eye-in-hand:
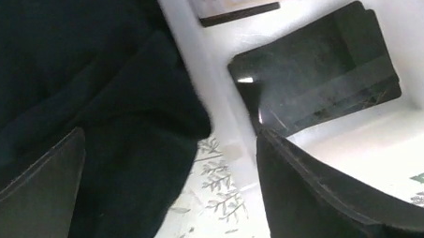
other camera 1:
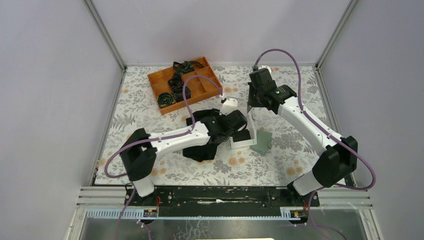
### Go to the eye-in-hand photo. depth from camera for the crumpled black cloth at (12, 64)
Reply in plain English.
The crumpled black cloth at (12, 64) has a depth from the camera of 17.6 cm.

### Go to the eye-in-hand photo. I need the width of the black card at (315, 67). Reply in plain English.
The real width of the black card at (315, 67) is roughly 5.8 cm.

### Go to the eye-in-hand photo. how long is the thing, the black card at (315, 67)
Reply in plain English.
A ruler laid along the black card at (315, 67) would read about 8.7 cm.

